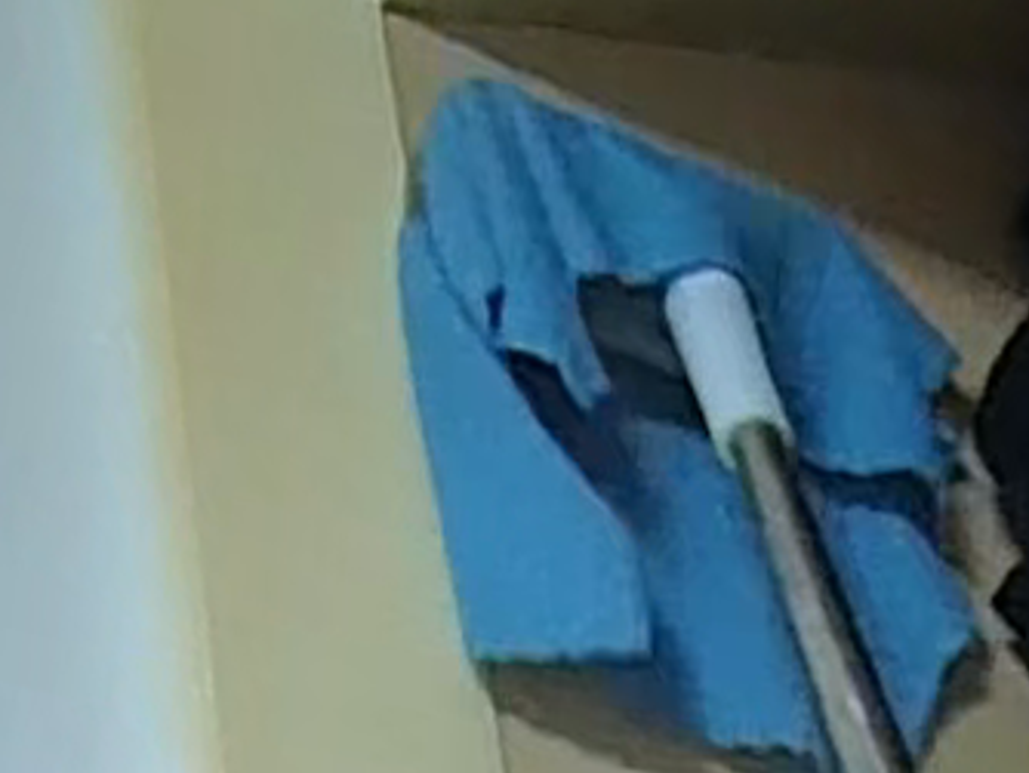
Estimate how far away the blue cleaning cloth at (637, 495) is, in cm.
75.5
